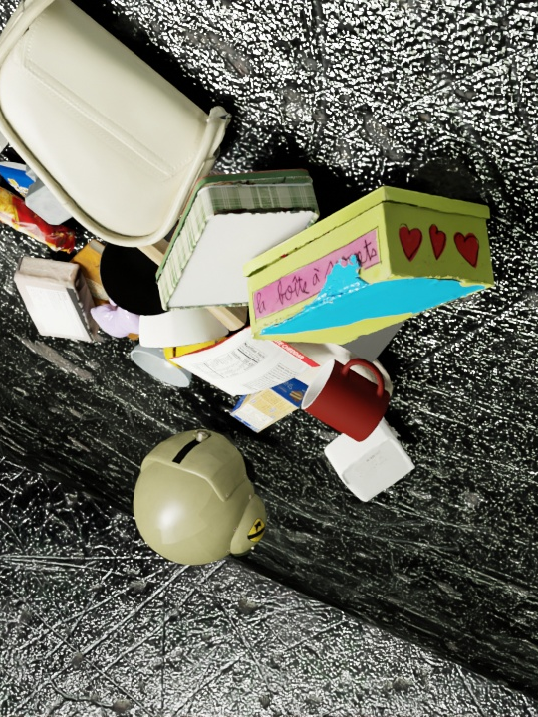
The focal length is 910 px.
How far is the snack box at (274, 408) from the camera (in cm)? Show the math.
Endpoints: (231, 415), (307, 388)
True span ~ 12.1 cm
Apparent span = sqrt((307 - 231)**2 + (415 - 388)**2) = 81 px
Depth = focal length * true span / apparent span = 910 * 12.1 / 81 = 135.9 cm
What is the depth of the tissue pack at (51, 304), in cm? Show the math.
Endpoints: (22, 257), (98, 340)
True span ~ 16.7 cm
Apparent span = sqrt((98 - 22)**2 + (340 - 257)**2) = 113 px
Depth = focal length * true span / apparent span = 910 * 16.7 / 113 = 134.5 cm
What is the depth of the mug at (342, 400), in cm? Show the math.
Endpoints: (375, 365), (334, 429)
True span ~ 9.3 cm
Apparent span = sqrt((375 - 334)**2 + (429 - 365)**2) = 76 px
Depth = focal length * true span / apparent span = 910 * 9.3 / 76 = 111.4 cm
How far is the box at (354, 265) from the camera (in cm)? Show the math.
Endpoints: (249, 311), (489, 216)
True span ~ 23.3 cm
Apparent span = sqrt((489 - 249)**2 + (311 - 216)**2) = 258 px
Depth = focal length * true span / apparent span = 910 * 23.3 / 258 = 82.2 cm
